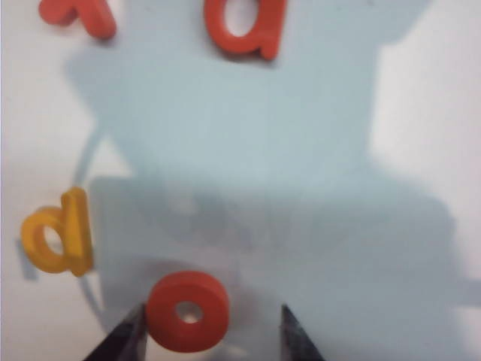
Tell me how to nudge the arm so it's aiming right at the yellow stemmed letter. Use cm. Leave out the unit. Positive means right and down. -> -5.5, -0.5
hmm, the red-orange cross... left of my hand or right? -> left
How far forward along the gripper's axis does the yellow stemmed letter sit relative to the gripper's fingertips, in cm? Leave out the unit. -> 2.7
